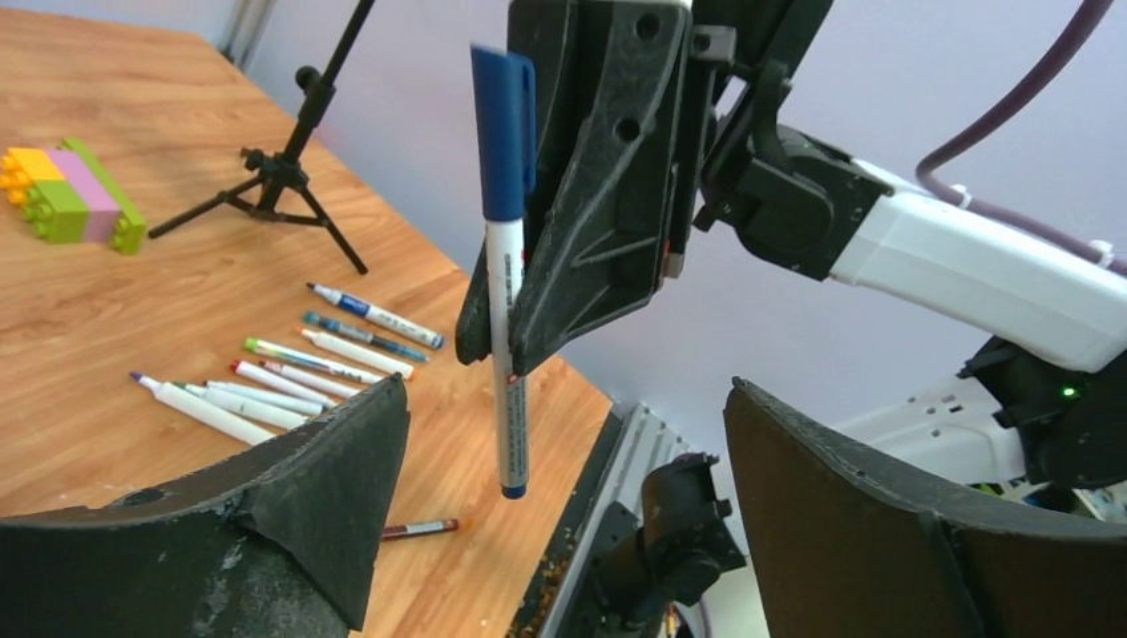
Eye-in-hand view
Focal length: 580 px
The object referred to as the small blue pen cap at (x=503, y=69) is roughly 40 mm long.
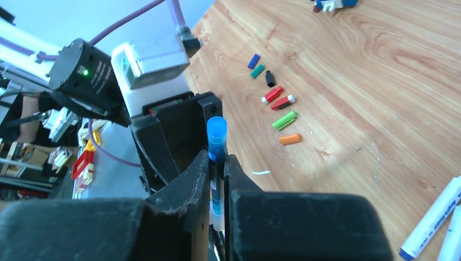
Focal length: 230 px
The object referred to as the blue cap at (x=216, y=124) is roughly 14 mm long.
